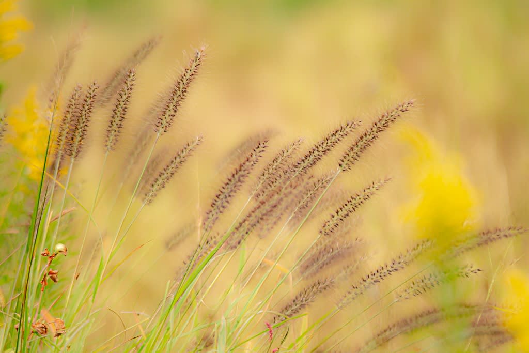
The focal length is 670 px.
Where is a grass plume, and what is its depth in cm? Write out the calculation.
Position in the image: (119, 110)
Opposite edges: (108, 151), (133, 68)
Apparent size = √((133 - 108)² + (151 - 68)²) = 87 px
Actual size ≈ 10.6 cm
Distance from the camera = focal length · actual size / apparent size = 670 · 10.6 / 87 = 81.6 cm
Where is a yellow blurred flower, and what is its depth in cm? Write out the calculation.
Position in the image: (437, 192)
Opposite edges: (416, 128), (453, 239)
Apparent size = √((453 - 416)² + (239 - 128)²) = 117 px
Actual size ≈ 11.8 cm
Distance from the camera = focal length · actual size / apparent size = 670 · 11.8 / 117 = 67.6 cm
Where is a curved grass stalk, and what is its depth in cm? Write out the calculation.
Position in the image: (118, 230)
Opposite edges: (88, 311), (158, 132)
Apparent size = √((158 - 88)² + (311 - 132)²) = 192 px
Actual size ≈ 23.9 cm
Distance from the camera = focal length · actual size / apparent size = 670 · 23.9 / 192 = 83.4 cm
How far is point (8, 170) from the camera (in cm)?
110.8
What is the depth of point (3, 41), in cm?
96.8
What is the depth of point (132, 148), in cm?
96.2
